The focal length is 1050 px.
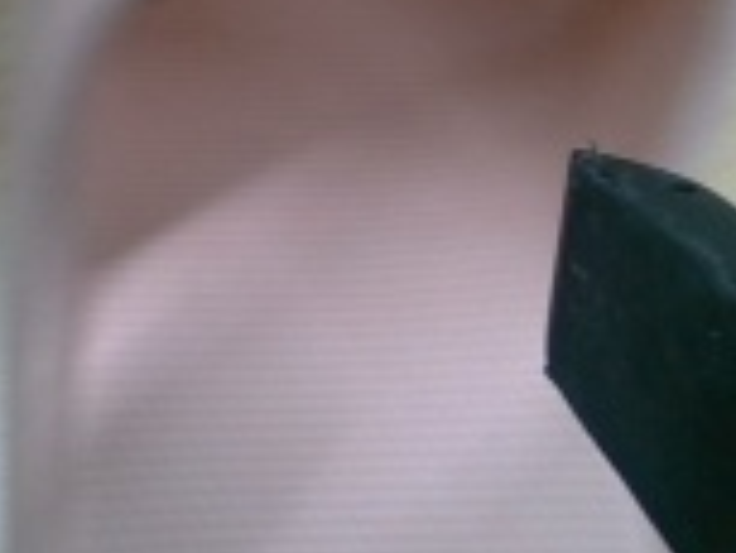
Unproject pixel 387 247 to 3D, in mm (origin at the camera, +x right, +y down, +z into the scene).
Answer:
(3, -5, 179)

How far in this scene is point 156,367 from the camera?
16.6 centimetres

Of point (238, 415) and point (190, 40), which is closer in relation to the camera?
point (238, 415)

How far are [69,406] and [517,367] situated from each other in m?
0.071

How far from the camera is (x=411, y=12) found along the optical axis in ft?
0.640

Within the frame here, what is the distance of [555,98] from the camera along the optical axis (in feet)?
0.631

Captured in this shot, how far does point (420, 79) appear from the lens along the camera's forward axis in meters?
0.191

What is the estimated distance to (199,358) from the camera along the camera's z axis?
0.168 m

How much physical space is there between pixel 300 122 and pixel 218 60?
19 mm

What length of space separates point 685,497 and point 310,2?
12.7cm

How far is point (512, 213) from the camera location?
0.185m

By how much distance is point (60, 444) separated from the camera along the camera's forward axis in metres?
0.159

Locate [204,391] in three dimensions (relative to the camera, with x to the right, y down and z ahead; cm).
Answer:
(-2.6, 1.8, 16.6)

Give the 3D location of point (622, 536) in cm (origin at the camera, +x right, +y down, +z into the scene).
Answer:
(3.6, 3.7, 16.8)

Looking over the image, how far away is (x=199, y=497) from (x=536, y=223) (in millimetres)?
72

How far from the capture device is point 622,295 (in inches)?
3.79

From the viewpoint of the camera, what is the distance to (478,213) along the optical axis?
18.4 centimetres

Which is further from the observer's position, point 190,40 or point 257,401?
point 190,40

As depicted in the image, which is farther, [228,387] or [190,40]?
[190,40]

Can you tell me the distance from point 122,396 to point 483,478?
56 millimetres
